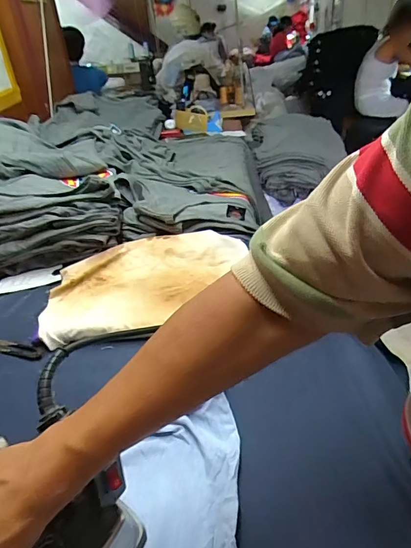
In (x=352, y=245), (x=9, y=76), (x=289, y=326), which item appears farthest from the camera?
(x=9, y=76)

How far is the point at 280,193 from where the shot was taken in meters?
1.532

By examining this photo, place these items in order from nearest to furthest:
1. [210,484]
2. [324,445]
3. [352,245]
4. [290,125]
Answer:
[352,245], [210,484], [324,445], [290,125]

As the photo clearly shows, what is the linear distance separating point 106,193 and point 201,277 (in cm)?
25.7

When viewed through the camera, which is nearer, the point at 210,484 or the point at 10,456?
the point at 10,456

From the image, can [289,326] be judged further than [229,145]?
No

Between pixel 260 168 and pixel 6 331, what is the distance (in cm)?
111.8

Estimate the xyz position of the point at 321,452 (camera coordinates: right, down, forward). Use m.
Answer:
(0.132, 0.203, 0.445)

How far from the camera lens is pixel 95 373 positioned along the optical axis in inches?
20.54

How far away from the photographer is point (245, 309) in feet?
0.888

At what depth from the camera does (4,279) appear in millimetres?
763

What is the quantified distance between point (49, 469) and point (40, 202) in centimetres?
62.4

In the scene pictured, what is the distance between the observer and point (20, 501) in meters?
0.248

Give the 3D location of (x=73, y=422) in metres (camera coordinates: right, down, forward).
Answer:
(-0.092, 0.103, 0.272)

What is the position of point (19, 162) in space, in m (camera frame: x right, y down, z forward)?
(-0.418, -0.250, 0.878)

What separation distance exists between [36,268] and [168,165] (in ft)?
1.676

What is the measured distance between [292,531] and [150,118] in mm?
1439

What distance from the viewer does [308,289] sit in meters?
0.254

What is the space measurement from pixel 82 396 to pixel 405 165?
0.462 metres

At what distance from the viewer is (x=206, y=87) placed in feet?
8.581

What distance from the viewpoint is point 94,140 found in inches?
45.46

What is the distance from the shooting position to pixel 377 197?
22.0 cm

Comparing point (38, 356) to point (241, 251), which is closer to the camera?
point (38, 356)
